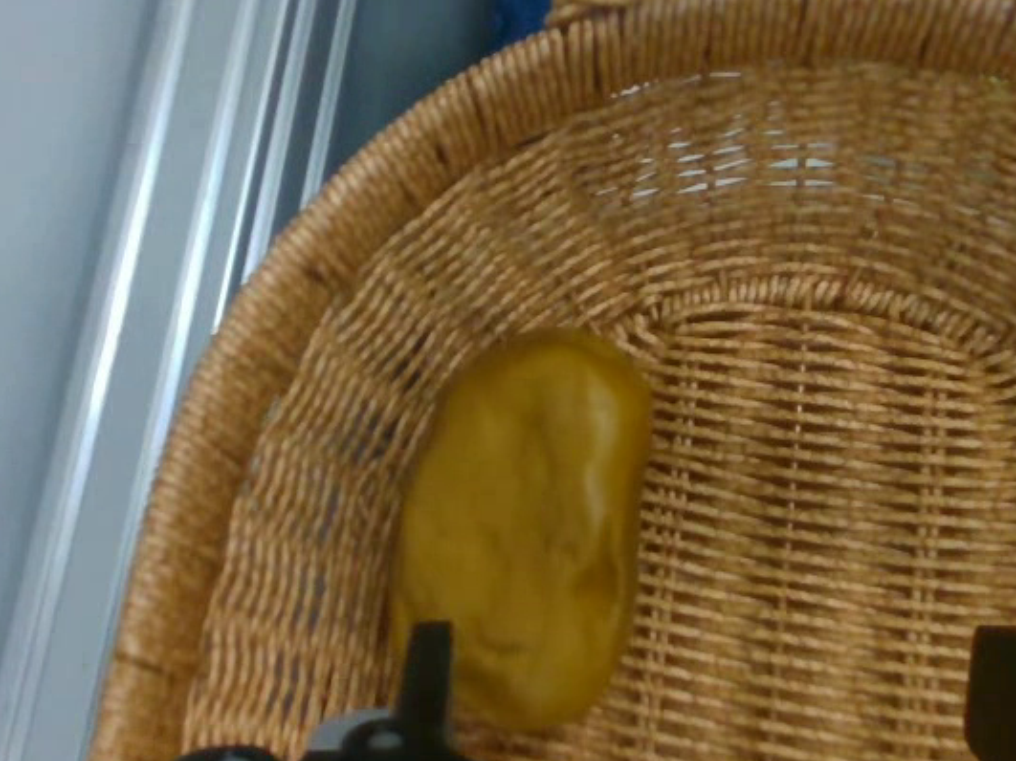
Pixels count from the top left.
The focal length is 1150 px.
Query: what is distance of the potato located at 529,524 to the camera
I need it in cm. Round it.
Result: 25cm
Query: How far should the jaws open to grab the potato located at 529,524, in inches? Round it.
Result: 2in
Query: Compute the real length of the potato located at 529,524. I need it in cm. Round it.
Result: 9cm
